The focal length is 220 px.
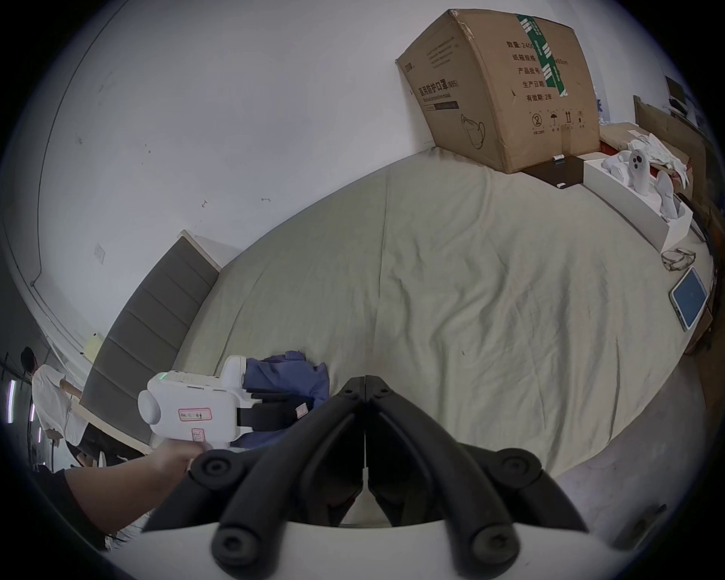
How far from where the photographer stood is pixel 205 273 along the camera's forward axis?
3.639ft

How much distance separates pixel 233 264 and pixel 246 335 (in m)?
0.784

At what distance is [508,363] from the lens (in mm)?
211

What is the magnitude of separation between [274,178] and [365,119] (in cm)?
54.3

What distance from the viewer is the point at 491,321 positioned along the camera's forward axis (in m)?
0.255

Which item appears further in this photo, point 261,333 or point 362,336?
point 261,333

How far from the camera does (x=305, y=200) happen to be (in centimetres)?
106.4

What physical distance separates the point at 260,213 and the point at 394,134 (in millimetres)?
830

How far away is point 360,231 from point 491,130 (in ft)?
1.611

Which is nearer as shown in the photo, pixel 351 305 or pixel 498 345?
pixel 498 345

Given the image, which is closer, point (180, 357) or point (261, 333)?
point (261, 333)

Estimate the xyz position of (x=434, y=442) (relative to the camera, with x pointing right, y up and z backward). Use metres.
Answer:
(0.023, -0.048, -0.054)

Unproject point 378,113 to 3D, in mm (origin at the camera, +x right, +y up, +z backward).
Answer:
(74, 838, -792)

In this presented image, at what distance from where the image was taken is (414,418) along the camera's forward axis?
6.9cm

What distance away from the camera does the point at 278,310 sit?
0.516 metres

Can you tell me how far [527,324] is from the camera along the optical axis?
0.744 feet

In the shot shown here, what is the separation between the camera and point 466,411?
20.0cm
